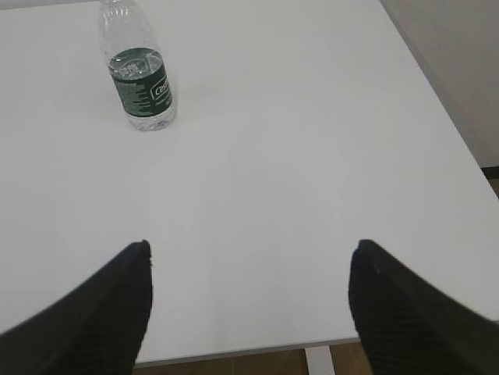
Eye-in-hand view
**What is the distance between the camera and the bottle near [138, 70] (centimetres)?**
The camera is 40.1 cm from the bottle near [138, 70].

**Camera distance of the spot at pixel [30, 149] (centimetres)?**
Roughly 45.0 cm from the viewpoint.

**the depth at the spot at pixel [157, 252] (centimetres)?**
Somewhere near 36.5 cm.

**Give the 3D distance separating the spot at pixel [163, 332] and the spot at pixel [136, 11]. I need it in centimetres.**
Just about 30.1 cm.

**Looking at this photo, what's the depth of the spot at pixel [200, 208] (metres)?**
0.395 m from the camera.

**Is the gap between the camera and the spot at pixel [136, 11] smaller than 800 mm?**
yes

